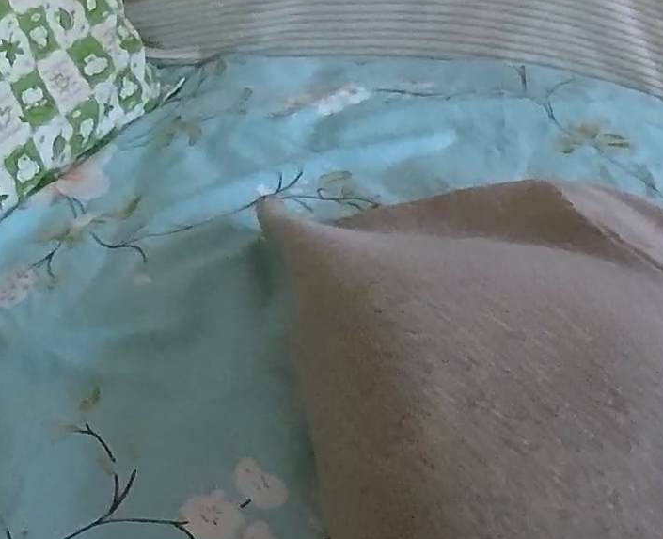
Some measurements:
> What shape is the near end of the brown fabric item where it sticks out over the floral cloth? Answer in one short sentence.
It comes to a pointed corner.
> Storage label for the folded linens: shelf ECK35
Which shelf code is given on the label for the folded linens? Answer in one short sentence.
The label gives shelf ECK35.
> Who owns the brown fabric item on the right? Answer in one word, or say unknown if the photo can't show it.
Unknown
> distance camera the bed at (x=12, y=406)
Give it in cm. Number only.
24.9
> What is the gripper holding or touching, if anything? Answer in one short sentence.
No gripper can be seen in the photo, so I can't tell whether it is holding or touching anything.
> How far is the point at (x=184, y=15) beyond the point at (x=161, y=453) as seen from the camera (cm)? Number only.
35.6
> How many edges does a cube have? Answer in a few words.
Twelve edges
